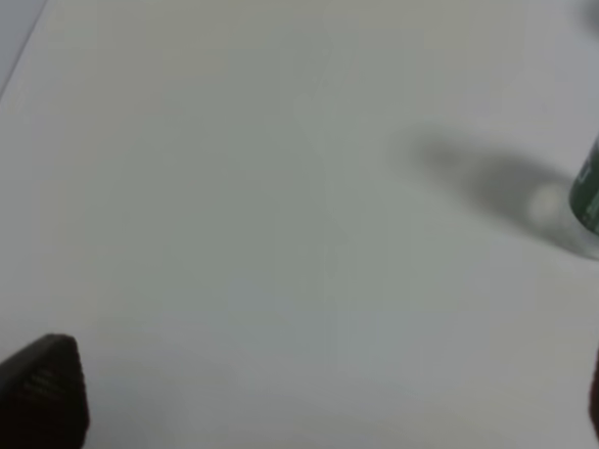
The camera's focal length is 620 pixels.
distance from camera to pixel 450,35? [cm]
It's 55.6 centimetres away.
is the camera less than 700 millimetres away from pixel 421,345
Yes.
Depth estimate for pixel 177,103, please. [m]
About 0.528 metres from the camera.
